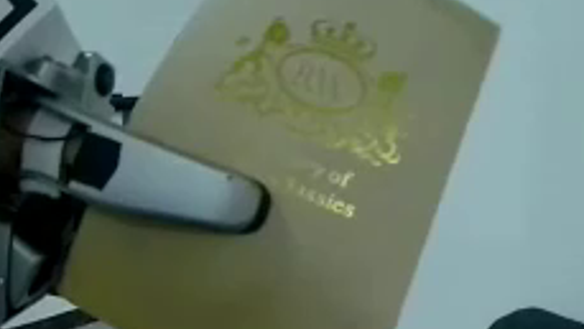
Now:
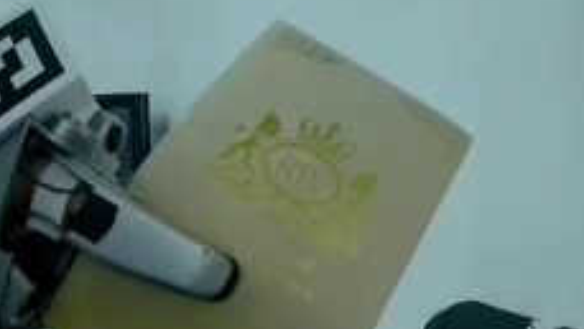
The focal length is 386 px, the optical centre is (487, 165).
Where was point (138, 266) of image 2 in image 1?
moved
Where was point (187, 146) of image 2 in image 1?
moved
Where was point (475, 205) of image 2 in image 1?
[542, 210]
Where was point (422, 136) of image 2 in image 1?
moved
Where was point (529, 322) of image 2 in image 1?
out of view
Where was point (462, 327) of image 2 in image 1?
out of view
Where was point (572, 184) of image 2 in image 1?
out of view
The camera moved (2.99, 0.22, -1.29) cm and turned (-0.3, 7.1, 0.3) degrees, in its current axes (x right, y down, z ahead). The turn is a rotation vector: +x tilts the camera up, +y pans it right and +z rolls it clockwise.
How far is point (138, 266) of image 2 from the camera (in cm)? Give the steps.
Match in image 1: it moved, so can't triangulate
Depth by eye ~ 14.7 cm
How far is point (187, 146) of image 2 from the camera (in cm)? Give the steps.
Match in image 1: it moved, so can't triangulate
Depth by eye ~ 18.6 cm
